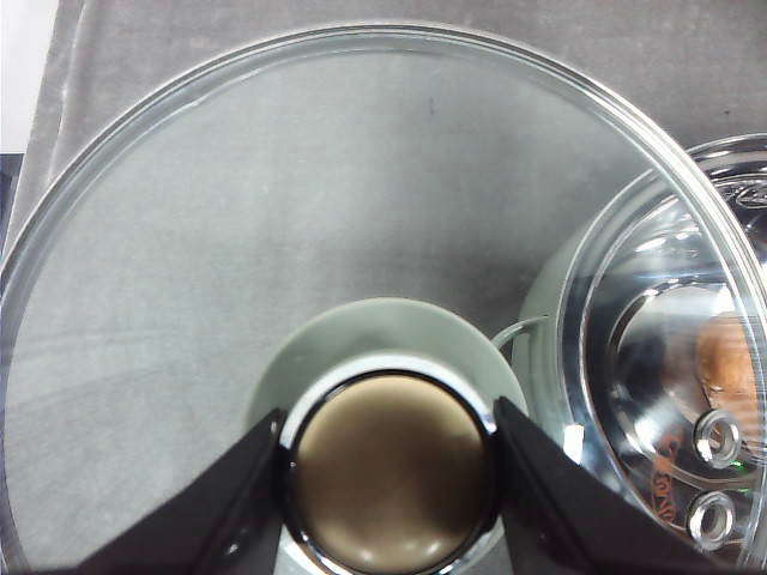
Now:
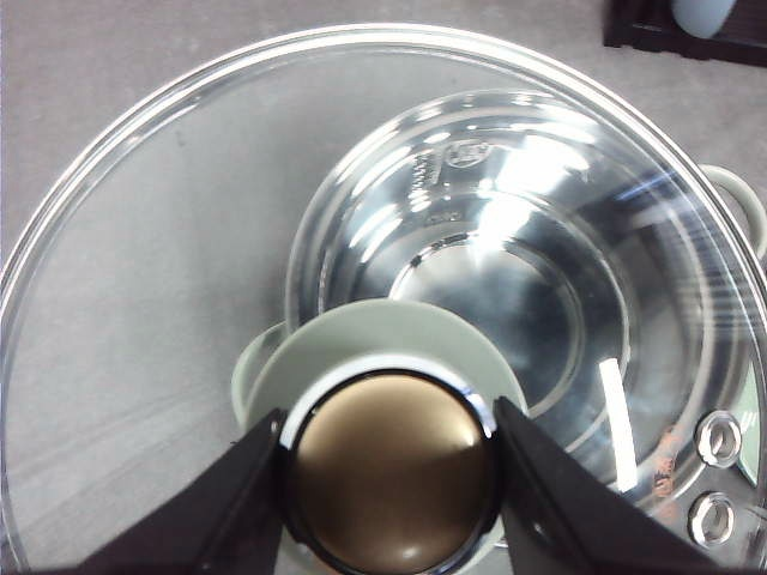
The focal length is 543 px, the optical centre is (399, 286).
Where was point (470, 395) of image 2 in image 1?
moved
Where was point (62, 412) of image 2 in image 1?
[271, 332]
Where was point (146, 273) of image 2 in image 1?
[373, 226]
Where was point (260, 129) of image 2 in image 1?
[512, 116]
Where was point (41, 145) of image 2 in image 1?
[306, 83]
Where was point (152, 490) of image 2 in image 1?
hidden
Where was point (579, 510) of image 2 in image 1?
on the gripper
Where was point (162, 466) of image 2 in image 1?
hidden
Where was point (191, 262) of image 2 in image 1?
[416, 228]
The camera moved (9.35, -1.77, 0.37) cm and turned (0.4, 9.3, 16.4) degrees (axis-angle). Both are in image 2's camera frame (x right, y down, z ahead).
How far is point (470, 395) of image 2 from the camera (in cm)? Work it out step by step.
Same point in image 1: it moved, so can't triangulate
Estimated depth ≈ 9.9 cm
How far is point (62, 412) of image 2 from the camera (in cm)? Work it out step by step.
Same point in image 1: (271, 332)
Lens distortion: small
Without the rotation = (271, 332) rotated by (-0.4, -9.3, -16.4) degrees = (195, 387)
Parallax in x = 195 - 62 = 133 px
Pixels from centre = 195 - 399 = -204 px
Depth = (focal length * move right - pixels from centre * move ahead) / parallax = (543 * 9.35 - (-204) * 0.37) / 133 = (5077.05 - (-75.48)) / 133 = 5152.53 / 133 = 38.7 cm
